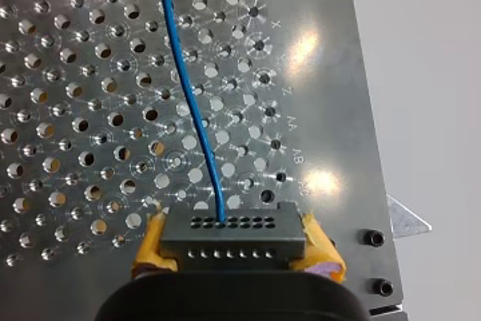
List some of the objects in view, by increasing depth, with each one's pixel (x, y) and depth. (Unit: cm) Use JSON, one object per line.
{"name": "black screw", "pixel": [372, 237], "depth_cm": 23.9}
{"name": "black screw", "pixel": [382, 288], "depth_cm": 24.3}

